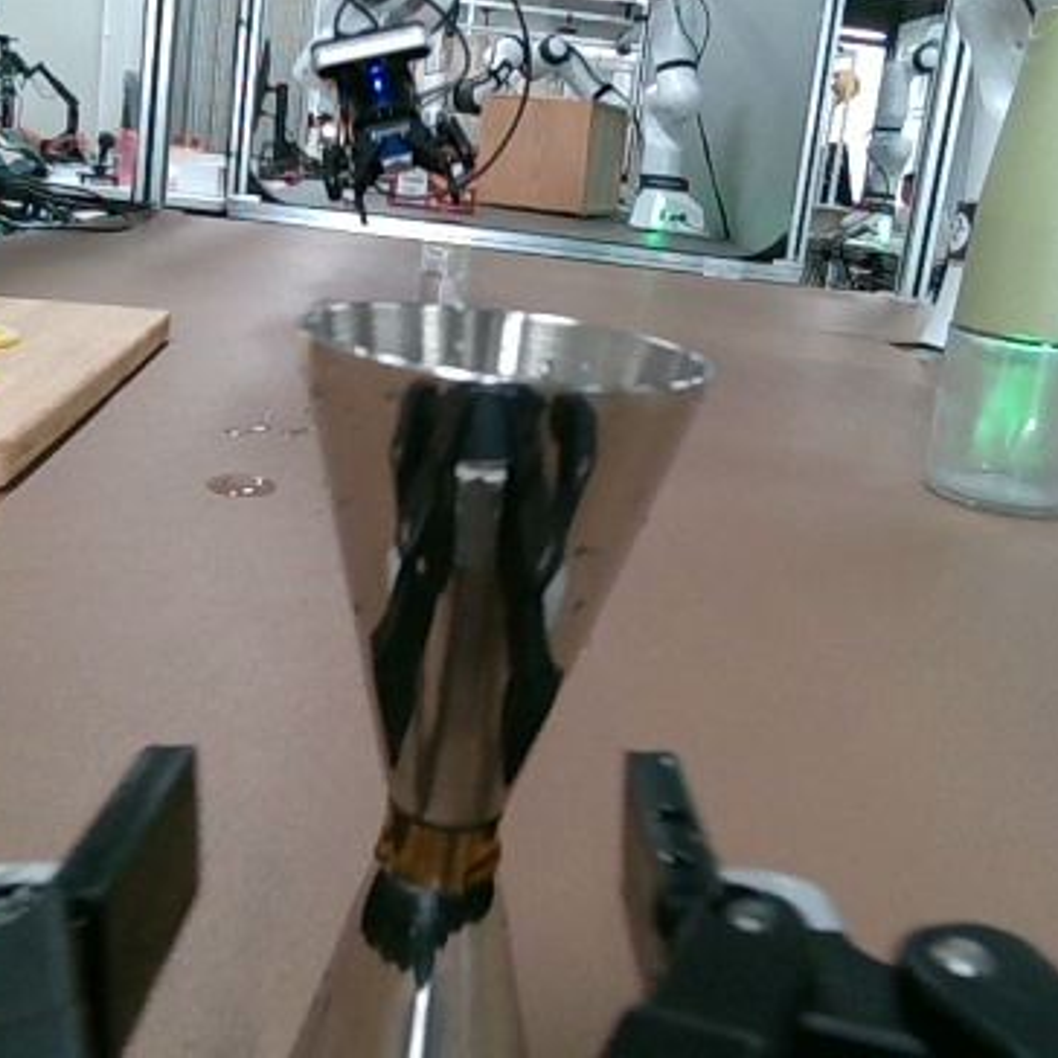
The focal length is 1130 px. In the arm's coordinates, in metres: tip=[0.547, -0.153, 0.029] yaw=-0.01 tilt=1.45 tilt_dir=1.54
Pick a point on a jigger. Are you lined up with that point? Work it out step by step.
Jigger: at (486, 507)
Going straight down, the gripper lands at: (410, 797)
Error right in the picture ≈ 0.005 m
Error up in the picture ≈ -0.037 m, after correcting for the viewing angle (in raw pixels, the point is above the landing spot)
Picture right, in the arm's axes = (cos(yaw), sin(yaw)) = (cos(-0.01), sin(-0.01)) = (1.000, -0.010)
Picture up, in the arm's axes = (-sin(yaw), cos(yaw)) = (0.010, 1.000)
Move = error right * picture right + error up * picture up = 0.005 * (1.000, -0.010) + (-0.037) * (0.010, 1.000) = (0.005, -0.037) m
Goal = tip + move = (0.547, -0.153) + (0.005, -0.037) = (0.552, -0.190) m
Length of the move = sqrt(0.005^2 + (-0.037)^2) = 0.037 m
Lined up (within 0.02 m)? 0.037 >= 0.02, so no
